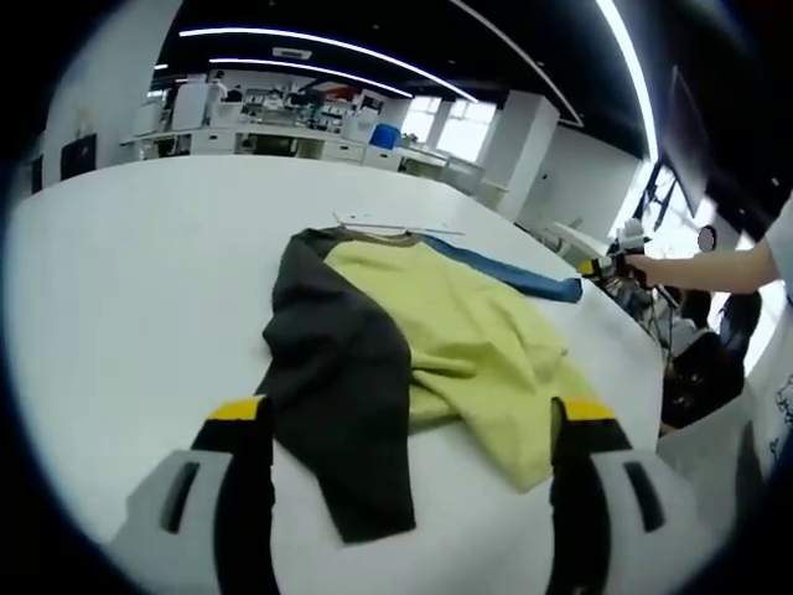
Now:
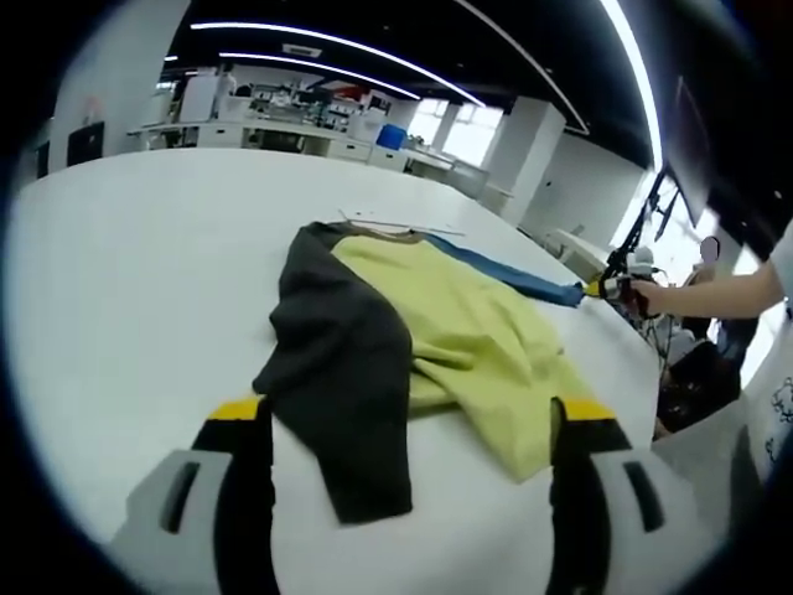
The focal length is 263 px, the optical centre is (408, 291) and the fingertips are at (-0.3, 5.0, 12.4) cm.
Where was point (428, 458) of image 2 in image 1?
[430, 473]
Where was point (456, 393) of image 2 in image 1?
[458, 404]
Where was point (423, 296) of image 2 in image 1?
[420, 303]
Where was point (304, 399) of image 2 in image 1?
[301, 418]
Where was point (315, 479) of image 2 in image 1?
[316, 499]
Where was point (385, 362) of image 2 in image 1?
[384, 375]
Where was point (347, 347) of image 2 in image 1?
[344, 362]
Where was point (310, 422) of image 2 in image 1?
[309, 441]
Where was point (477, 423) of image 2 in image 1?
[480, 434]
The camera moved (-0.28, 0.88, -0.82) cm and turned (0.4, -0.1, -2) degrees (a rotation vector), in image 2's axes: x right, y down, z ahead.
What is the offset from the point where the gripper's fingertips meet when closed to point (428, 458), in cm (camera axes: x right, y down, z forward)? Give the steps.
In image 1: (430, 473)
Lens distortion: too large to triangulate
Estimated depth ≈ 15.2 cm
Right of the camera ≈ 1.3 cm
Down from the camera ≈ 11.3 cm
From the fingertips = (right, down, depth) - fingertips = (1.3, 11.3, 15.2) - (-0.3, 5.0, 12.4) = (1.6, 6.3, 2.8) cm
Would closing now pinch that exact spot? no
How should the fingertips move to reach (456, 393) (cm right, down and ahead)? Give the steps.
In image 1: (458, 404)
Lens distortion: too large to triangulate
Estimated depth ≈ 18.3 cm
Right of the camera ≈ 3.6 cm
Down from the camera ≈ 7.6 cm
From the fingertips = (right, down, depth) - fingertips = (3.6, 7.6, 18.3) - (-0.3, 5.0, 12.4) = (3.9, 2.6, 5.9) cm
Would closing now pinch that exact spot? no
